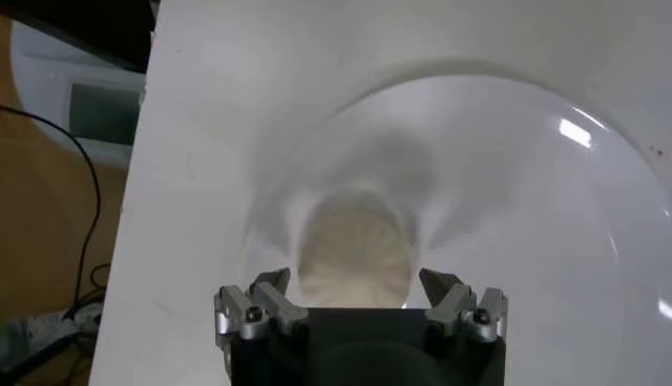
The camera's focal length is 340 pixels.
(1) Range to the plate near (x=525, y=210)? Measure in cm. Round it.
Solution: 26cm
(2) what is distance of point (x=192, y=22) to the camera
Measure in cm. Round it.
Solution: 27cm
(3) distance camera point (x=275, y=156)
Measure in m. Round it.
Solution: 0.26m
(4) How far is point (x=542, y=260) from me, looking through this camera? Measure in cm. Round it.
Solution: 26cm
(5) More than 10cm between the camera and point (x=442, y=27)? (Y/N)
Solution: Y
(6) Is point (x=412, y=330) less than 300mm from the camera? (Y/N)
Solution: Y
